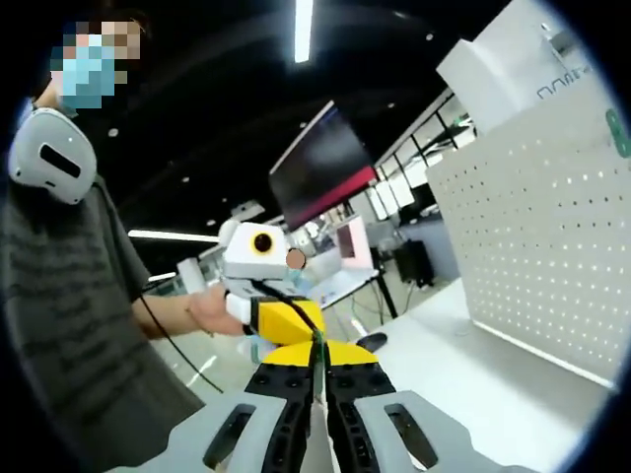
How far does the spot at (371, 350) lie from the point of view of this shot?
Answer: 481 mm
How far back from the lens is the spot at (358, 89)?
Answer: 2228 mm
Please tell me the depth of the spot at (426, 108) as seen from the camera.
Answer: 2987 mm
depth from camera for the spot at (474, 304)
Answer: 356 mm
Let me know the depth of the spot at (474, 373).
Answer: 240 mm
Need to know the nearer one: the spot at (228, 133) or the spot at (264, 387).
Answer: the spot at (264, 387)
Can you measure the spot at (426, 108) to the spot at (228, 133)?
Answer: 3494 mm
